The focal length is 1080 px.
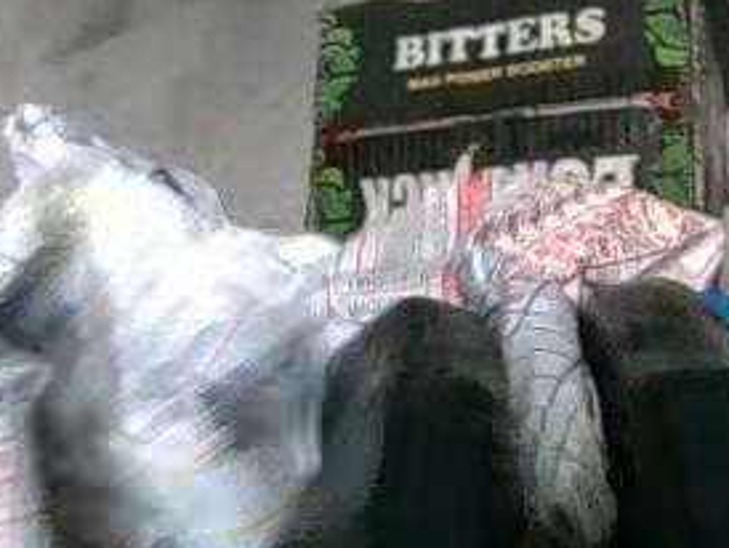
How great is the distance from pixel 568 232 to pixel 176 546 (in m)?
0.047

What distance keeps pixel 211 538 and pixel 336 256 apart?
0.030 metres

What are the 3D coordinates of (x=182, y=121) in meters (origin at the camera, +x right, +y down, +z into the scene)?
(-0.150, -0.127, 0.915)

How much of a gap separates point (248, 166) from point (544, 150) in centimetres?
33.8

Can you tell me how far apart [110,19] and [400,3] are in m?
0.423

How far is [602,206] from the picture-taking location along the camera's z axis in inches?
4.29

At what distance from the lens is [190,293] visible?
105 mm

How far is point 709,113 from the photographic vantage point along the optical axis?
61.0 cm

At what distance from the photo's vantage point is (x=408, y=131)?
24.79 inches

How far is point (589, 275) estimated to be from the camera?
0.097m

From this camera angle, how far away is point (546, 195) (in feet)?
0.360

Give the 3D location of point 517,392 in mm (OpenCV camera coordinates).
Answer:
(11, 9, 78)

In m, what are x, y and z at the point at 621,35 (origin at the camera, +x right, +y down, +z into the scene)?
(0.142, -0.131, 0.587)

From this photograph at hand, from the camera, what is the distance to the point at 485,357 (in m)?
0.071

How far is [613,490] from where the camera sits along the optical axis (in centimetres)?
6.7

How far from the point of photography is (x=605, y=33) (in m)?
0.591
